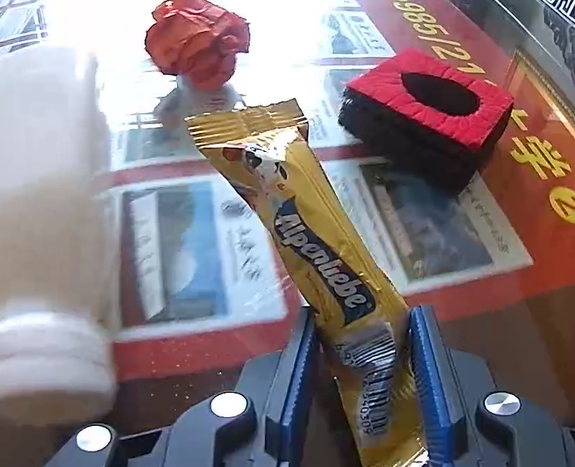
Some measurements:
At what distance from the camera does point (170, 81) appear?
~23.6cm
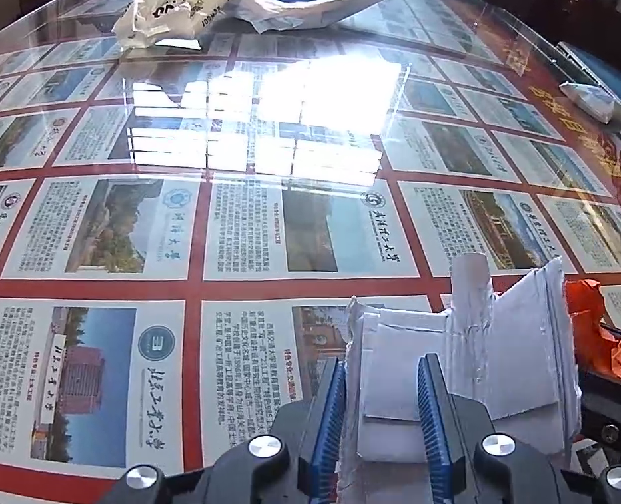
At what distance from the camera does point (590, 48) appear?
~115.9cm
